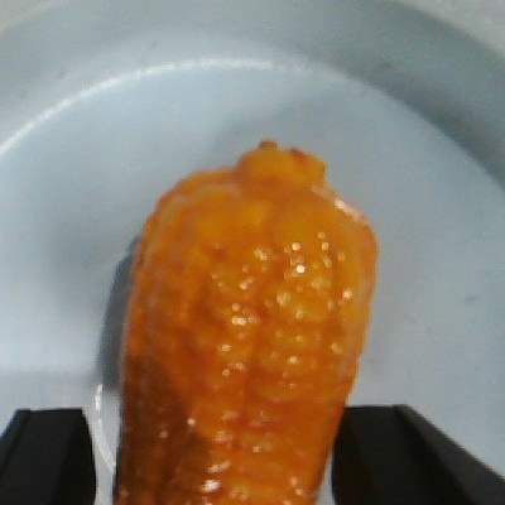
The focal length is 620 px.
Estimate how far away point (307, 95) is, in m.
0.129
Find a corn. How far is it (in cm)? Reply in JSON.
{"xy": [248, 312], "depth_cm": 9.4}
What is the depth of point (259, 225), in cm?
9.5
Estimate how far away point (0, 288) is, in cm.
14.5
